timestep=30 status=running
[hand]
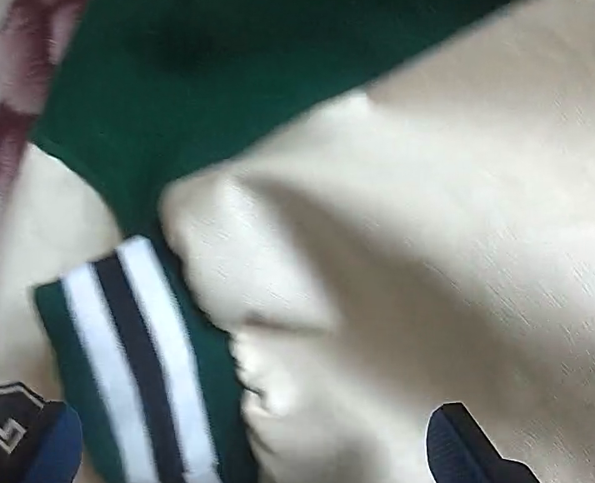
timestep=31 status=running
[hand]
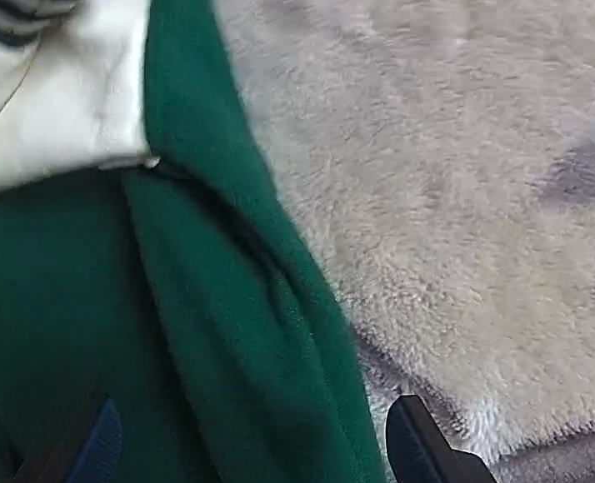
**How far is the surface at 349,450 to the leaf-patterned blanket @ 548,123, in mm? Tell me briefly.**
Approximately 117 mm.

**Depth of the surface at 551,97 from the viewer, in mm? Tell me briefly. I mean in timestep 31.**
Depth: 131 mm.

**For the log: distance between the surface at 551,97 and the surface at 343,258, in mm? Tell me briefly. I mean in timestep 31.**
About 83 mm apart.

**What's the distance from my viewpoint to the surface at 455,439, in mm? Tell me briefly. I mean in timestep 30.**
98 mm.

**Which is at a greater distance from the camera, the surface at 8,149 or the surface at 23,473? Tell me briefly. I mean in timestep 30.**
Farther: the surface at 8,149

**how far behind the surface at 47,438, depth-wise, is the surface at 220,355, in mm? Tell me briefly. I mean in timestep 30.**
Something like 76 mm.

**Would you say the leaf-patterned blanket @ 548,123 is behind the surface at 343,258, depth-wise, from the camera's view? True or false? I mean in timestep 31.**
False

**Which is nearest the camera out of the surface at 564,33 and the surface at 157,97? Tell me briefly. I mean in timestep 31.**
The surface at 564,33 is in front.

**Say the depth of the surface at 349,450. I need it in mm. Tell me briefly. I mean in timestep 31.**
Around 153 mm.

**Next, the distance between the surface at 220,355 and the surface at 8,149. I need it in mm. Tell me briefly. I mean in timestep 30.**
I'd say 224 mm.

